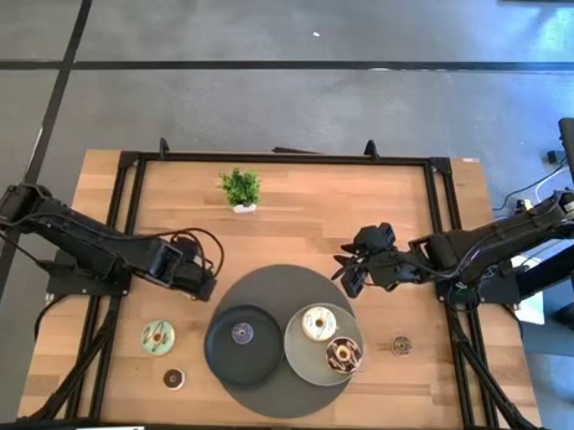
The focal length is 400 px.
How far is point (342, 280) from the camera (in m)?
0.79
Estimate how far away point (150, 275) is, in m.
0.73
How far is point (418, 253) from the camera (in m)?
0.72
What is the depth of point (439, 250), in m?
0.70
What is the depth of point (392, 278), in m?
0.69
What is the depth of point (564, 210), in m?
0.71
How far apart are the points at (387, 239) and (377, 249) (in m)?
0.08
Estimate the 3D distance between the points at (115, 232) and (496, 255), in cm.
78.3
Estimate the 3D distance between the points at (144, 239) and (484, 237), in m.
0.61
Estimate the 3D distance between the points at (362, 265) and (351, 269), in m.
0.04
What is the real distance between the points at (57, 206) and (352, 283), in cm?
55.7
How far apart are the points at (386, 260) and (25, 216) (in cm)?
64.6
